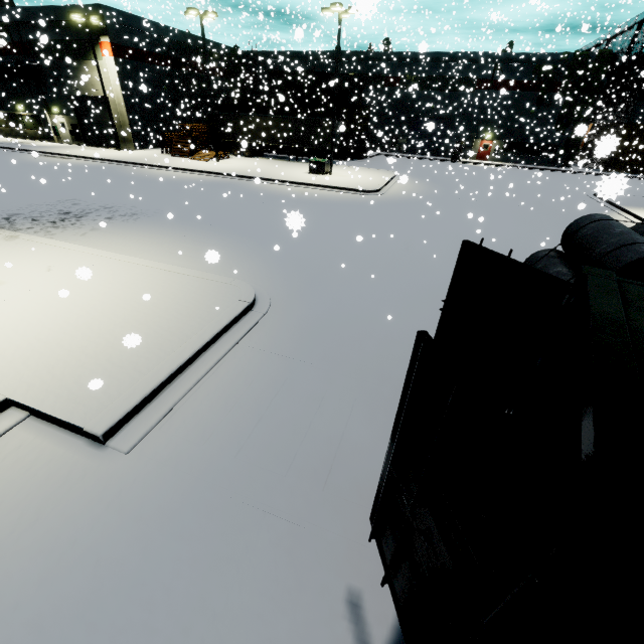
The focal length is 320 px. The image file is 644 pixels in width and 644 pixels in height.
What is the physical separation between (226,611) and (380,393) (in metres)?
3.83

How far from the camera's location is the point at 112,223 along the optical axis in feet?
45.2

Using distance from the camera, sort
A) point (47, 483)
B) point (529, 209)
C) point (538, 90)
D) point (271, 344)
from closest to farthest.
point (47, 483) < point (271, 344) < point (529, 209) < point (538, 90)

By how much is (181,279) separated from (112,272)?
2.09 m

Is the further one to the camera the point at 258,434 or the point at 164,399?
the point at 164,399

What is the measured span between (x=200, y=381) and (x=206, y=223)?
10373mm

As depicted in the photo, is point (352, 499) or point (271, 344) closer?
point (352, 499)

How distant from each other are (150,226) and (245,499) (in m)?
13.0

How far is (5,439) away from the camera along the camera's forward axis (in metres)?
4.91

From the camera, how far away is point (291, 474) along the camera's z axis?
183 inches

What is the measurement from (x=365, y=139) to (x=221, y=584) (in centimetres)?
4235

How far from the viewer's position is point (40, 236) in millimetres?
11867

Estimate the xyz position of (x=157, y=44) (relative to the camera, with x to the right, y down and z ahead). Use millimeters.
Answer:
(-16829, -28357, 32938)

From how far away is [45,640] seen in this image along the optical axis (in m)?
3.11

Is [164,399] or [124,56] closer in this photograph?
[164,399]

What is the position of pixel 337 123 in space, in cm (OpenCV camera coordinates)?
(157, -2000, 3241)

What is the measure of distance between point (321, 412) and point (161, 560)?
9.61ft

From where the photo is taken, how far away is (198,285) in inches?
349

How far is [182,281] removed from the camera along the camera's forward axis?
9.02 m

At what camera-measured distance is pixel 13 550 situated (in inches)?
146

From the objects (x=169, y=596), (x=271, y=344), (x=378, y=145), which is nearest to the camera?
(x=169, y=596)

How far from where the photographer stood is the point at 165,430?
17.0 feet

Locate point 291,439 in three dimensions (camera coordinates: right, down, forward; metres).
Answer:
(-0.49, 1.88, 5.15)
